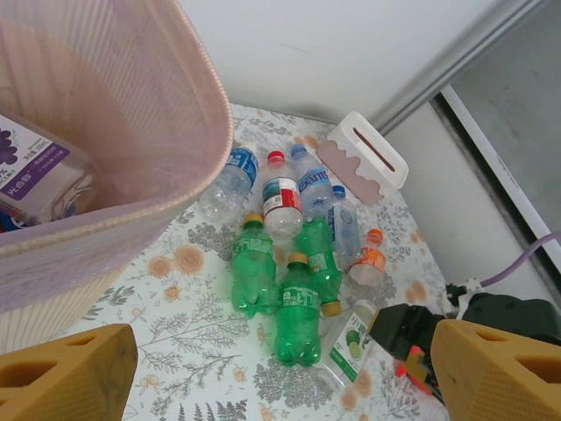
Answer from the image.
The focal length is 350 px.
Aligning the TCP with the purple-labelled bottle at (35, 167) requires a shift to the left.
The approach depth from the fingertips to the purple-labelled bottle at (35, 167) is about 17.1 centimeters.
